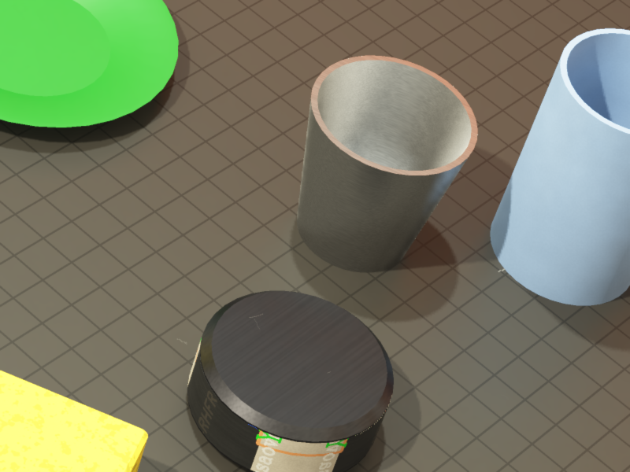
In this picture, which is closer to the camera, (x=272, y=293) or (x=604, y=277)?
(x=272, y=293)

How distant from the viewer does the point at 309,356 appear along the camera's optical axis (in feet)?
3.576

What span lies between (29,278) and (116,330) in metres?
0.046

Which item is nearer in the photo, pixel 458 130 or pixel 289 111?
pixel 458 130

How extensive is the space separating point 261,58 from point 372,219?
0.511ft

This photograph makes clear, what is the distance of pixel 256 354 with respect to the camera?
3.555 ft

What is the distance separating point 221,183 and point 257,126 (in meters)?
0.047

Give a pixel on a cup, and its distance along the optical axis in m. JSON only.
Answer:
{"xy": [386, 130], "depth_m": 1.197}

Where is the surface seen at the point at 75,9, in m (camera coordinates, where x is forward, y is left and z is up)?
(1.258, 0.118, 0.112)

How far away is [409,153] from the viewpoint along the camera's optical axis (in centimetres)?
119.8

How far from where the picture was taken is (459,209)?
123.0 centimetres

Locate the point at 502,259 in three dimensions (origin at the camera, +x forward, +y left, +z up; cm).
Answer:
(120.9, -8.8, -1.1)

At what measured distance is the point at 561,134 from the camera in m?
1.148

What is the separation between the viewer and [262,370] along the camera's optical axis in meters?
1.078

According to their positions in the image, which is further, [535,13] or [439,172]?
[535,13]

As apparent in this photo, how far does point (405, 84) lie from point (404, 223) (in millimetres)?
69

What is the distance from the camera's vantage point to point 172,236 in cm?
117.1

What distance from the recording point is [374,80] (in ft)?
3.873
